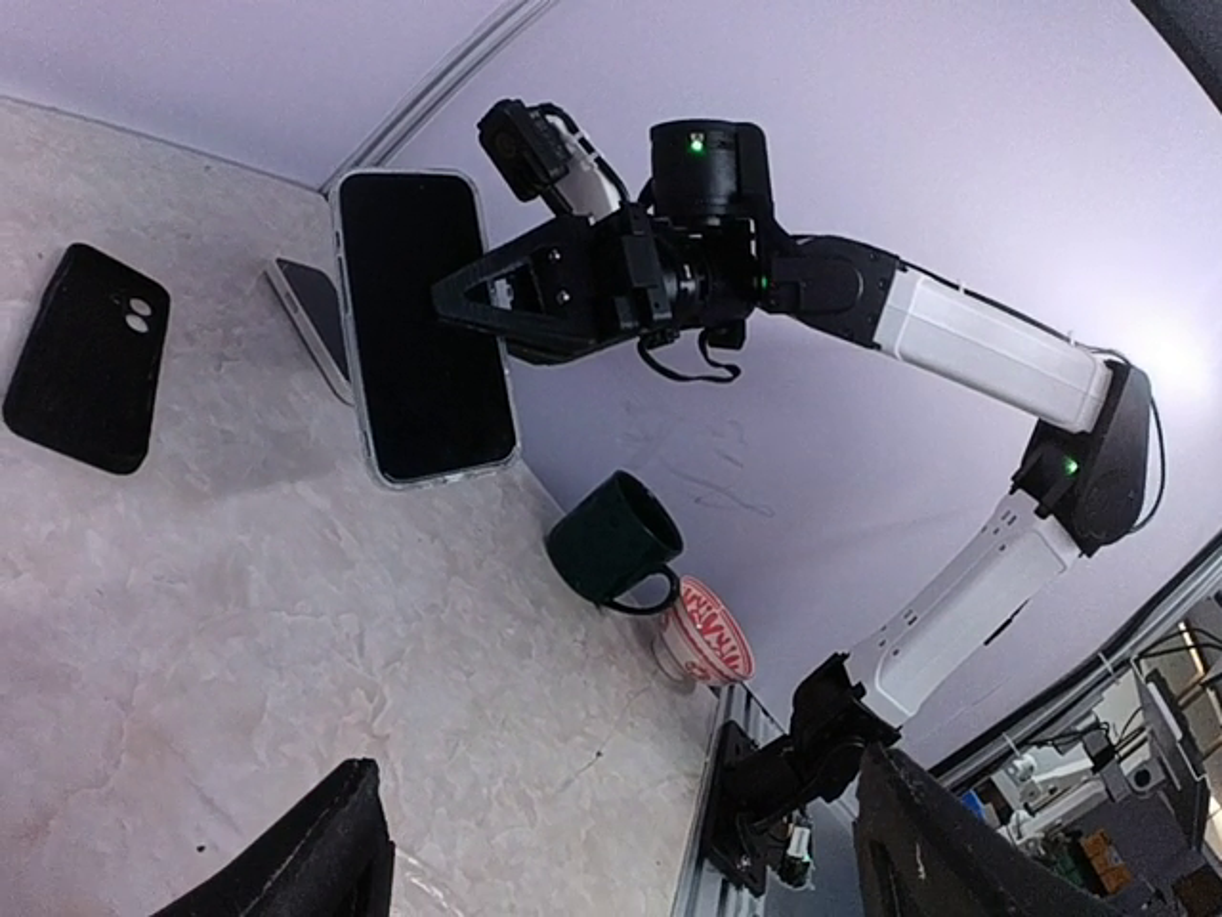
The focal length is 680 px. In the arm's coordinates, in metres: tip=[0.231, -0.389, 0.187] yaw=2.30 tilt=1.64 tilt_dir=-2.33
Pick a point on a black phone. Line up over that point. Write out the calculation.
Black phone: pixel (430, 381)
Where the gripper would land: below the picture
Gap right in the picture ≈ -0.066 m
Gap up in the picture ≈ 0.216 m
Picture right, in the arm's axes = (cos(yaw), sin(yaw)) = (cos(2.30), sin(2.30)) = (-0.666, 0.746)
Picture up, in the arm's axes = (-sin(yaw), cos(yaw)) = (-0.746, -0.666)
Move = gap right × picture right + gap up × picture up = -0.066 × (-0.666, 0.746) + 0.216 × (-0.746, -0.666) = (-0.117, -0.193) m
Target = tip + move = (0.231, -0.389) + (-0.117, -0.193) = (0.114, -0.582) m
Distance to move = √((-0.117)² + (-0.193)²) = 0.226 m
Lined up before moving (within 0.02 m)? 0.226 ≥ 0.02, so no
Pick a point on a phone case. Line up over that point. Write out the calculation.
Phone case: pixel (83, 392)
Where the gripper would land: below the picture
Gap right in the picture ≈ -0.190 m
Gap up in the picture ≈ 0.175 m
Picture right, in the arm's axes = (cos(yaw), sin(yaw)) = (cos(2.30), sin(2.30)) = (-0.666, 0.746)
Picture up, in the arm's axes = (-sin(yaw), cos(yaw)) = (-0.746, -0.666)
Move = gap right × picture right + gap up × picture up = -0.190 × (-0.666, 0.746) + 0.175 × (-0.746, -0.666) = (-0.004, -0.258) m
Target = tip + move = (0.231, -0.389) + (-0.004, -0.258) = (0.227, -0.647) m
Distance to move = √((-0.004)² + (-0.258)²) = 0.258 m
Lined up before moving (within 0.02 m)? 0.258 ≥ 0.02, so no
